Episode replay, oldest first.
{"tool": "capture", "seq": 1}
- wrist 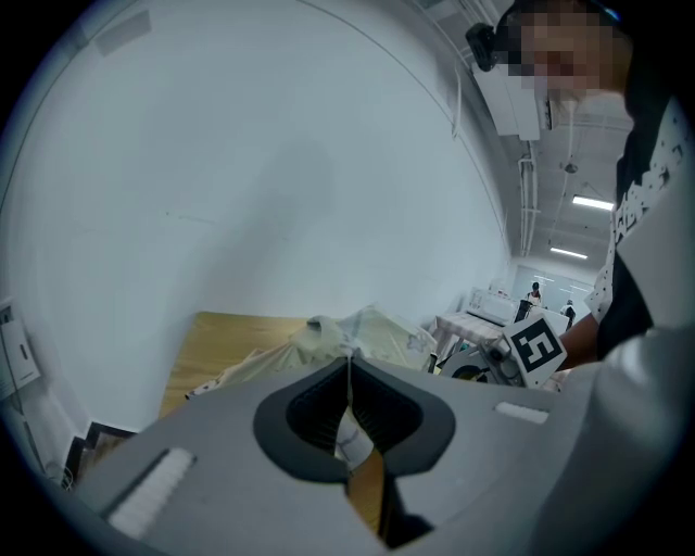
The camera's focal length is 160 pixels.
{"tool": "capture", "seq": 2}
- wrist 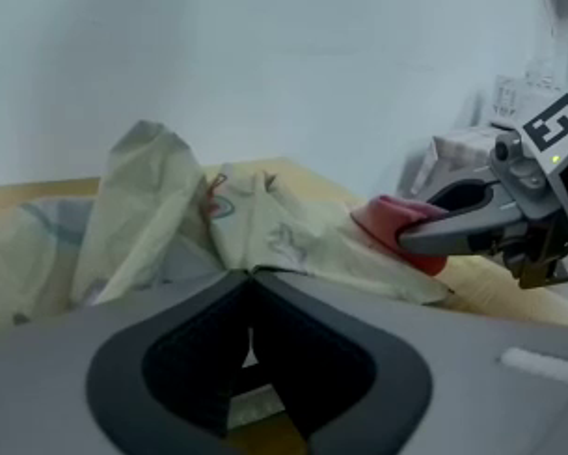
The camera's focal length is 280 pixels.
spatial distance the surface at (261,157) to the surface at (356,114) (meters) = 0.31
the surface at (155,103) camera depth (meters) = 0.40
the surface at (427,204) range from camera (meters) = 0.24
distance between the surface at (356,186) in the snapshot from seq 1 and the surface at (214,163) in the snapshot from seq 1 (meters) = 0.45
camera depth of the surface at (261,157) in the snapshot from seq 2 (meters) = 0.59
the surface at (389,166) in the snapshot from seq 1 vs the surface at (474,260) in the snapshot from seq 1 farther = surface at (474,260) in the snapshot from seq 1
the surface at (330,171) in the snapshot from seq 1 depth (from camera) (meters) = 0.49
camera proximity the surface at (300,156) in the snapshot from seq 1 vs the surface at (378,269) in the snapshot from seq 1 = surface at (300,156) in the snapshot from seq 1
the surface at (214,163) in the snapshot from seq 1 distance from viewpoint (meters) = 0.30
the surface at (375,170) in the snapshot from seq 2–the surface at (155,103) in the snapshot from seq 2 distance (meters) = 0.71
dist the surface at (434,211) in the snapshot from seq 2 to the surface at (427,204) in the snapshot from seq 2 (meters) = 0.01
